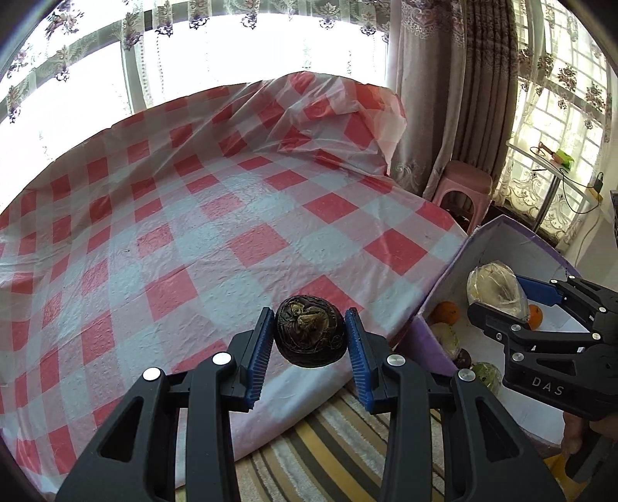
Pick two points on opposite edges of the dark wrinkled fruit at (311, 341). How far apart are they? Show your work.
Physical span: about 3.6 cm
Opposite edges: (311, 295), (311, 368)
Apparent span = 368 - 295 = 73 px
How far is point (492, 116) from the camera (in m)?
0.896
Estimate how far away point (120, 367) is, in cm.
15.3
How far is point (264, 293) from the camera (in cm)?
21.8
